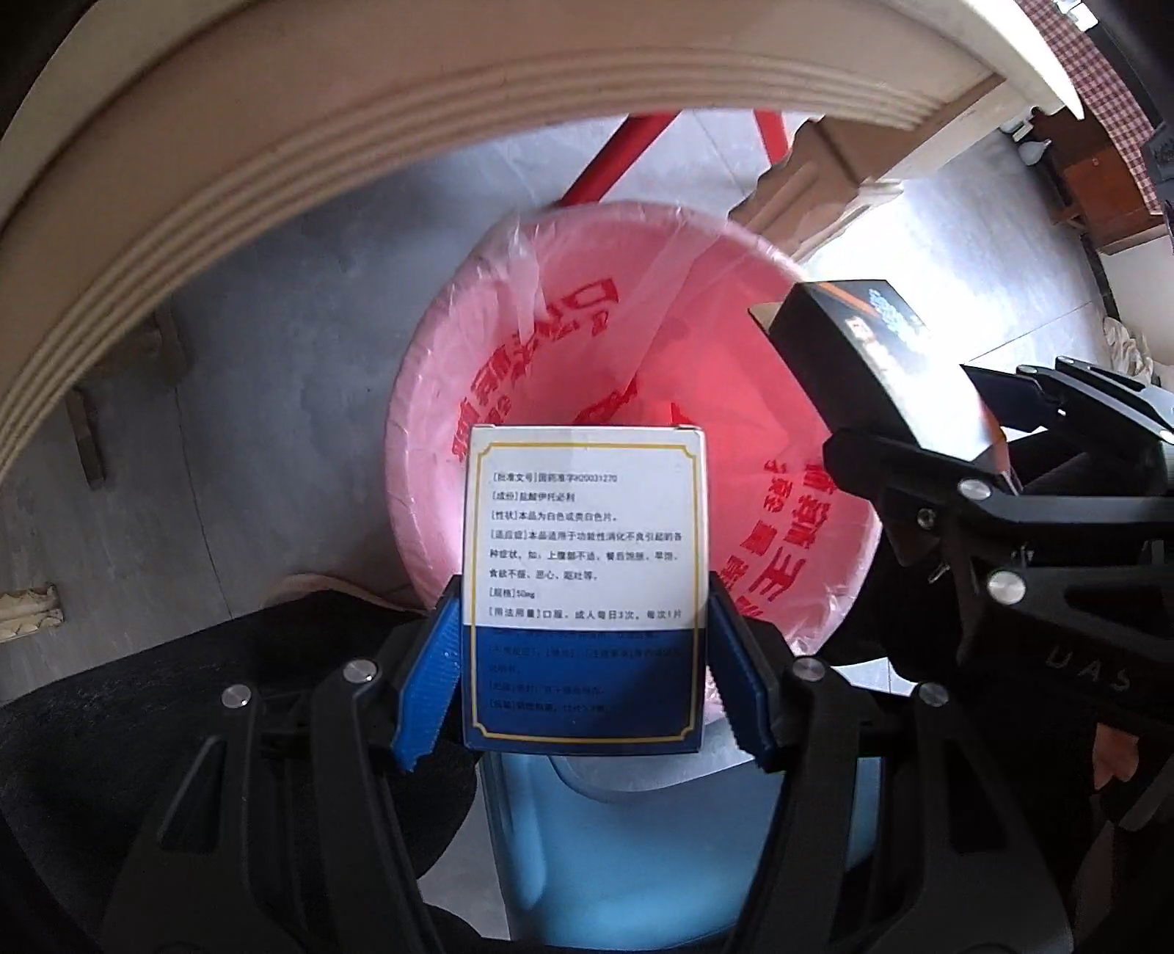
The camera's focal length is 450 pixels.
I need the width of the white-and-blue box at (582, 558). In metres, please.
Approximately 0.060 m.
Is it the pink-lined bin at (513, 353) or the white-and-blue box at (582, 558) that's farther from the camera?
The pink-lined bin, by depth.
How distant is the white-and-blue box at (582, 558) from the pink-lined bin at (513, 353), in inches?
They're about 7.6 in apart.
